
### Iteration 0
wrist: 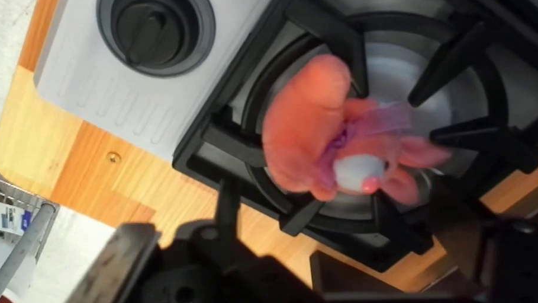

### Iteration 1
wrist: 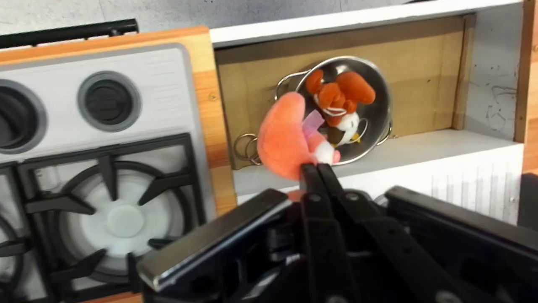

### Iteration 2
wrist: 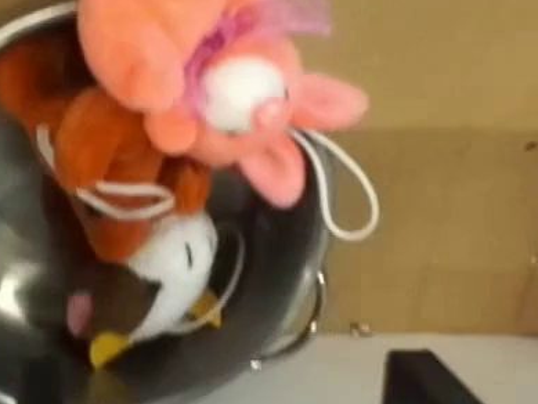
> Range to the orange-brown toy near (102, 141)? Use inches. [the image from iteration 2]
10.4 inches or so.
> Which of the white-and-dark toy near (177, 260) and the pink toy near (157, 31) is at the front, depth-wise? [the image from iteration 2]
The pink toy, it seems.

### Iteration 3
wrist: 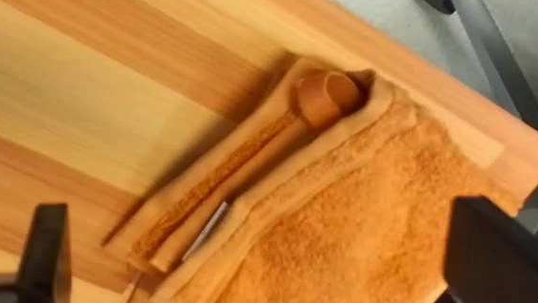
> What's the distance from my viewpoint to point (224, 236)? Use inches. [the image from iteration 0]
I'd say 4.6 inches.
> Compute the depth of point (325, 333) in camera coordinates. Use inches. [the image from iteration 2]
Around 14.2 inches.
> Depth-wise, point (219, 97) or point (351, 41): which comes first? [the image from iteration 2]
Point (219, 97) is closer.
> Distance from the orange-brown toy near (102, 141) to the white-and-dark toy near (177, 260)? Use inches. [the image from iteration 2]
It's about 1.6 inches.
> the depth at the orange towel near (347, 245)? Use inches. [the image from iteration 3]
Roughly 15.6 inches from the viewpoint.
